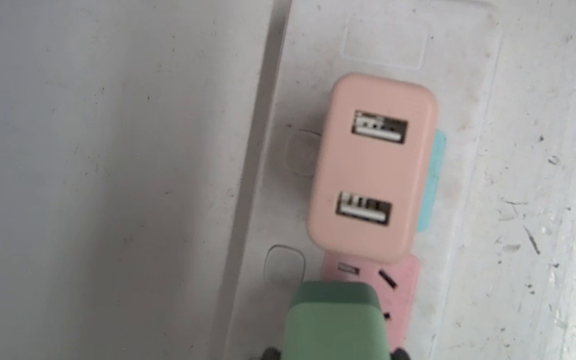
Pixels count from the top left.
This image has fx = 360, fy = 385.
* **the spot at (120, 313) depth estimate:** 0.20 meters
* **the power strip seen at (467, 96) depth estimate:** 0.12 meters
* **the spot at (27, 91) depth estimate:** 0.22 meters
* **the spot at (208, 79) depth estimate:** 0.18 meters
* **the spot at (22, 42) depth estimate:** 0.21 meters
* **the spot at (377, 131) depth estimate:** 0.09 meters
